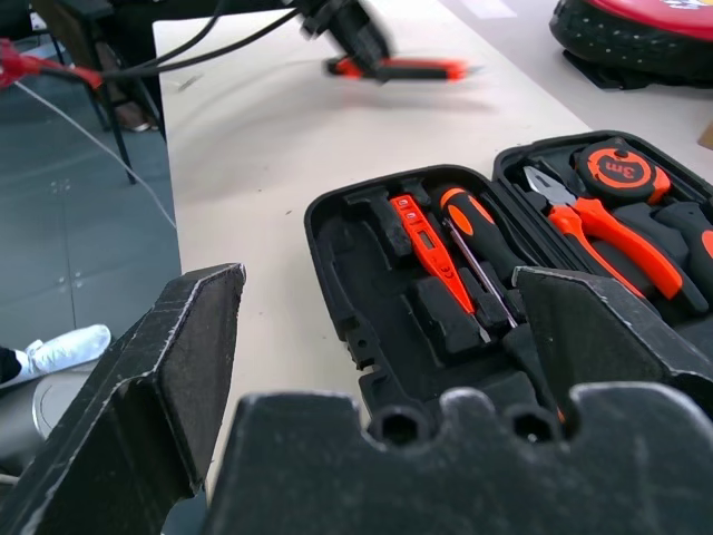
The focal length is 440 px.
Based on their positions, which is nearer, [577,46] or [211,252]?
[211,252]

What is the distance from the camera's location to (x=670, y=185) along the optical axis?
0.33 meters

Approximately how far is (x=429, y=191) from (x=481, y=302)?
10.7cm

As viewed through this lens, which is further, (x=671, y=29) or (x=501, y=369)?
(x=671, y=29)

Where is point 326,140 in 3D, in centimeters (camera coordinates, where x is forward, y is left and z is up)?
(39.6, 2.5, 11.0)

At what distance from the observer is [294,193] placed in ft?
1.16

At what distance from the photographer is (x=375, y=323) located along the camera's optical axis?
0.869ft

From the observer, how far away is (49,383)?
14.46 inches

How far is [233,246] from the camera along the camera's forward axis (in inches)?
12.38

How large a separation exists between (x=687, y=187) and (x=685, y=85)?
0.762ft

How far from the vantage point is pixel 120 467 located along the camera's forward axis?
56mm

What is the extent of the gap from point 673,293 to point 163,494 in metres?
0.30

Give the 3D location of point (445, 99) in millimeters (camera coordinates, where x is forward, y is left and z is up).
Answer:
(445, -90, 164)

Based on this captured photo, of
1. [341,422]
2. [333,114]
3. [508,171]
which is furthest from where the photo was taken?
[333,114]

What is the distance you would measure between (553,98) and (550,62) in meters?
0.09

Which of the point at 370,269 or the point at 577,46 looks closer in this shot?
the point at 370,269

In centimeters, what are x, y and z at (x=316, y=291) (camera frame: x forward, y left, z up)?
(29.0, 2.5, -1.7)

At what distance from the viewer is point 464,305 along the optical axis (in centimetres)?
25.8

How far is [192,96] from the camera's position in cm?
44.3

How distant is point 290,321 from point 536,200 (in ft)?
0.62

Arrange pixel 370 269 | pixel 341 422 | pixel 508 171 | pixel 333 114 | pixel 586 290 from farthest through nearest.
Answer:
pixel 333 114, pixel 508 171, pixel 370 269, pixel 586 290, pixel 341 422

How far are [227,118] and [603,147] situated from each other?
1.065ft

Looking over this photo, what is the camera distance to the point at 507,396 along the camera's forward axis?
22.0 cm
